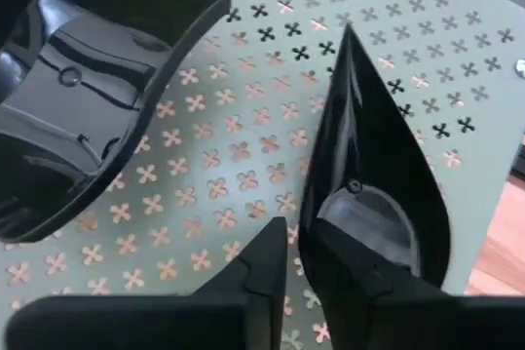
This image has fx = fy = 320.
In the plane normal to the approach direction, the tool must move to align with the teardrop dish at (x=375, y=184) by 26 mm right and 16 mm up.
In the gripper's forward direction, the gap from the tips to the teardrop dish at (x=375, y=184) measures 7 mm.
